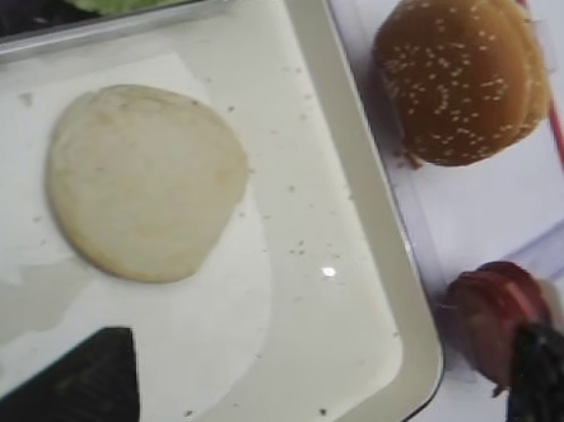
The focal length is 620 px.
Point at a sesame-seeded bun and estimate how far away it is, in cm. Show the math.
Position in the image: (456, 60)
Edge pixels: (391, 96), (531, 49)
Size in the image = √((531 - 391)² + (96 - 49)²) = 148 px
Actual size ≈ 7.0 cm
Distance from the camera = focal length × actual size / size in the image = 620 × 7.0 / 148 = 29.3 cm
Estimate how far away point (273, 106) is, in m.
0.324
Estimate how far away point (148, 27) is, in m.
0.287
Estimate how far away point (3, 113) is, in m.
0.256
